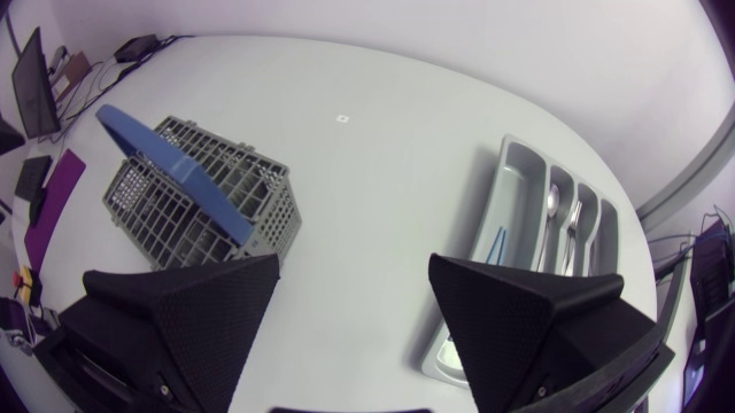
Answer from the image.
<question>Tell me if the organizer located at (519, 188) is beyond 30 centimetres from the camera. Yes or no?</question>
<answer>Yes</answer>
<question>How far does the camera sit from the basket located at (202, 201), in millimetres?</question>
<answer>Depth: 143 millimetres.</answer>
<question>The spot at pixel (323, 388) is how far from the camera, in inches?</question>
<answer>Somewhere near 9.1 inches.</answer>
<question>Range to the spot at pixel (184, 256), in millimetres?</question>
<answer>Looks like 187 millimetres.</answer>
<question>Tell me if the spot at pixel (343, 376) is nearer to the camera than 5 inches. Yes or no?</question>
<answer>No</answer>
